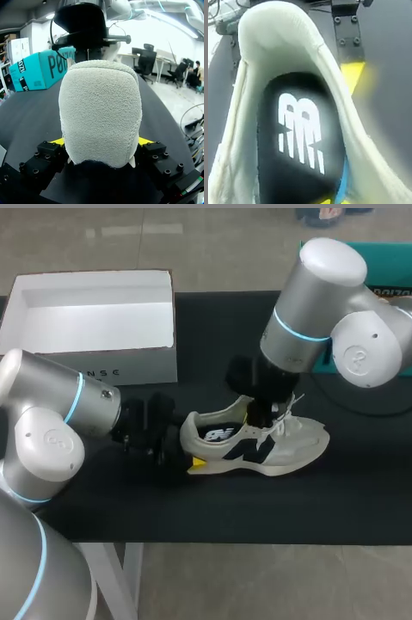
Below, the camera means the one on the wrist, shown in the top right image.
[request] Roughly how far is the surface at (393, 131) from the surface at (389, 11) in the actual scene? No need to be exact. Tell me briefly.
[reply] About 214mm, straight-line.
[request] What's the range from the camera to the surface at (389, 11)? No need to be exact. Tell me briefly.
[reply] It's about 251mm away.
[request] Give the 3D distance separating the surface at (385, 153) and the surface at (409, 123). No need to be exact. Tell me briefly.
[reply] Straight line: 43mm.
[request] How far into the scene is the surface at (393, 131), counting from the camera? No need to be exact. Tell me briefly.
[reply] It's 161mm away.
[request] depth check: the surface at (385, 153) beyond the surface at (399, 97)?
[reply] no
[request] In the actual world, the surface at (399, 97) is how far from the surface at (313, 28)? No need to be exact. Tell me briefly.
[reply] ~131mm
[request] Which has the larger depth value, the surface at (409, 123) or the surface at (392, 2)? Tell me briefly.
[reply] The surface at (392, 2), by depth.
